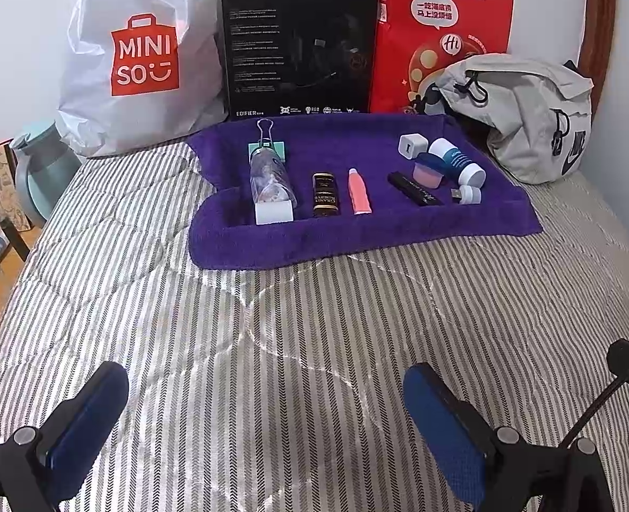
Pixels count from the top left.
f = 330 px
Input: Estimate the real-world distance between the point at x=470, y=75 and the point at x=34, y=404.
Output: 0.588 m
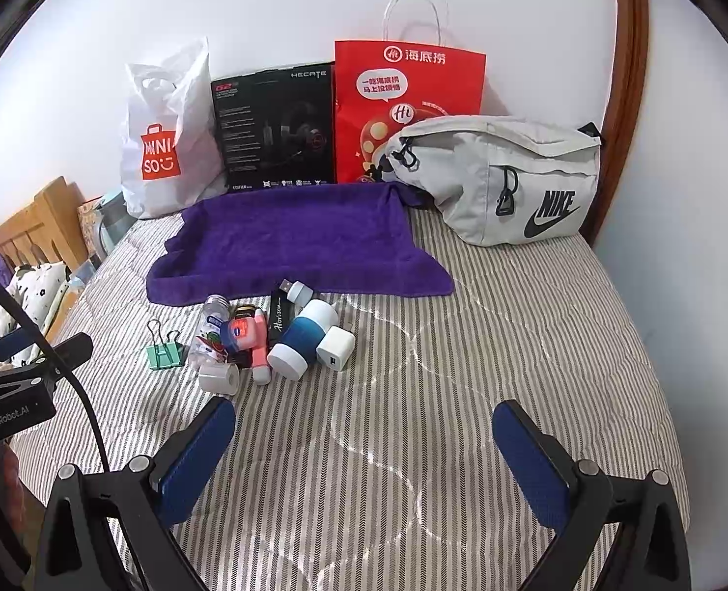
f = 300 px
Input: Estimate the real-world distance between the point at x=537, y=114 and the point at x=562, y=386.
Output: 0.530 m
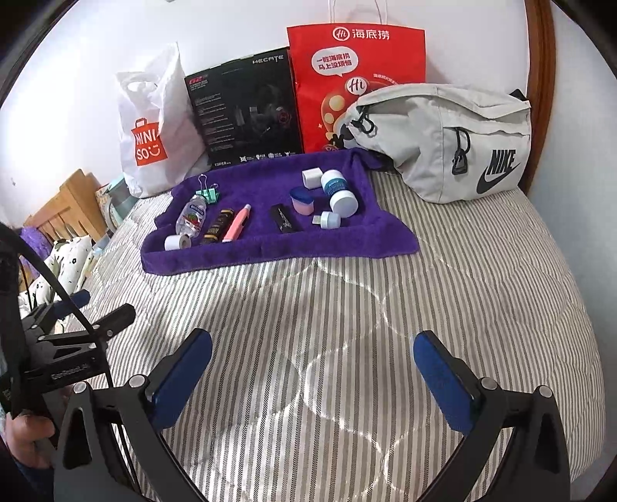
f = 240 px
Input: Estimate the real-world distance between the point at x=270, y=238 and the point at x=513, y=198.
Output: 0.453 m
